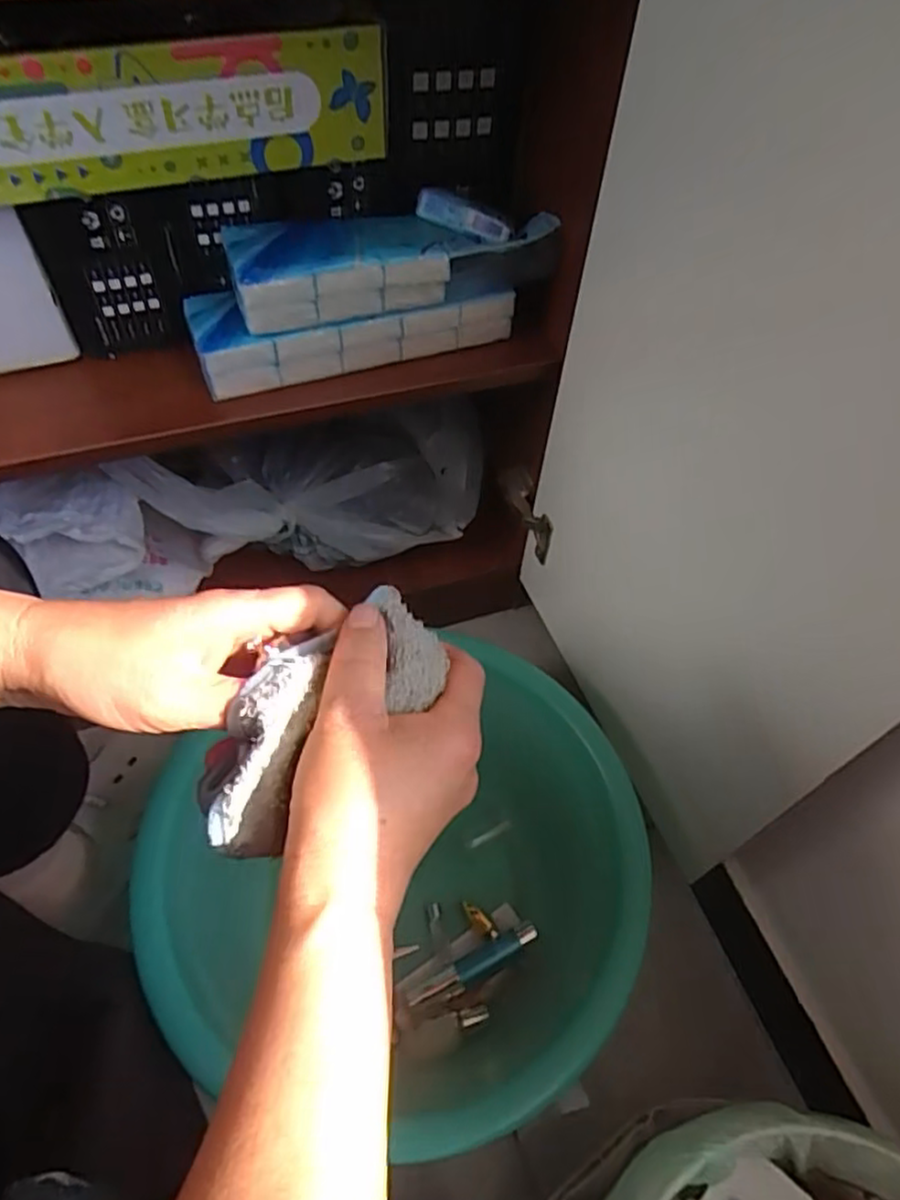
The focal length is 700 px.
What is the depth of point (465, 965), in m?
0.586
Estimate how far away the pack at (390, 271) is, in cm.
52.5
